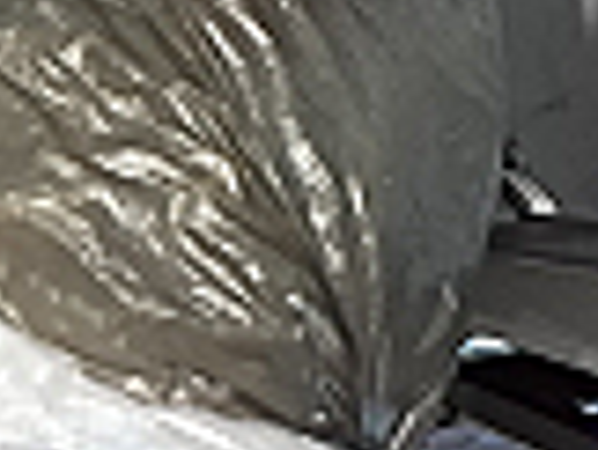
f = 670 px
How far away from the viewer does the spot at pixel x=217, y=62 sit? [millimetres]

around 135 mm

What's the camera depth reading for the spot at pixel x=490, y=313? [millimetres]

around 266 mm

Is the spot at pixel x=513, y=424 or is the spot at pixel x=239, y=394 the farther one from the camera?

the spot at pixel x=513, y=424

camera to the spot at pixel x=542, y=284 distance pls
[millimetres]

around 252 mm

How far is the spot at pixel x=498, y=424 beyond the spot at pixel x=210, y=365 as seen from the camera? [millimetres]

around 159 mm

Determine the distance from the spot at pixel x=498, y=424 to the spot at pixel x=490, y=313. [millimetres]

around 52 mm

